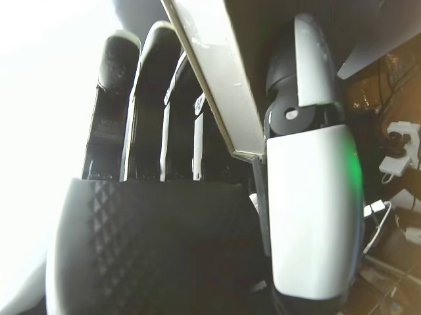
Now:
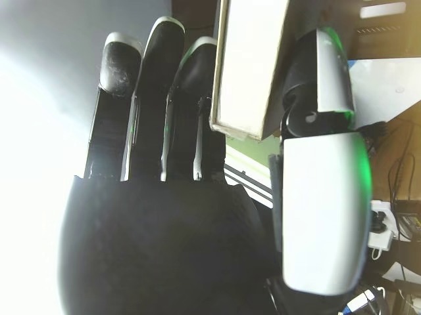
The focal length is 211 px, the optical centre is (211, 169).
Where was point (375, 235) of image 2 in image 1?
[392, 161]
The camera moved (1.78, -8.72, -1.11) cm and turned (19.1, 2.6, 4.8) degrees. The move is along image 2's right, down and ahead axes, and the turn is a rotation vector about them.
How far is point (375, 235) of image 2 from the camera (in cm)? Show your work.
Same point in image 1: (392, 161)
Lens distortion: too large to triangulate
Depth: about 75.0 cm
